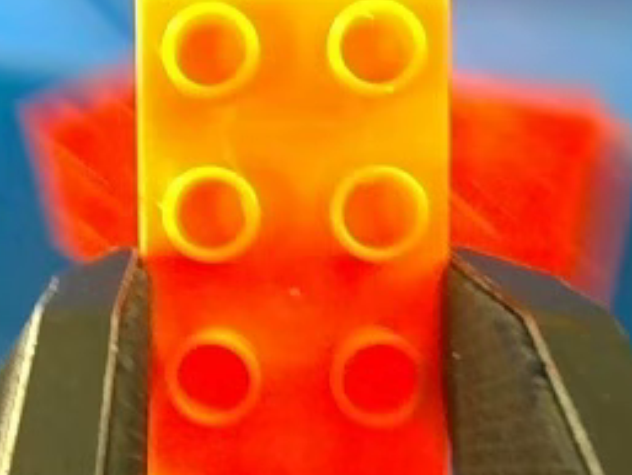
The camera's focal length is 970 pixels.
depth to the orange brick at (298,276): 9.3 centimetres
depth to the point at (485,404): 8.2 centimetres
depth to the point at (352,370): 9.3 centimetres
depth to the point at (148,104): 9.4 centimetres
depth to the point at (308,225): 9.4 centimetres
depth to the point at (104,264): 8.6 centimetres
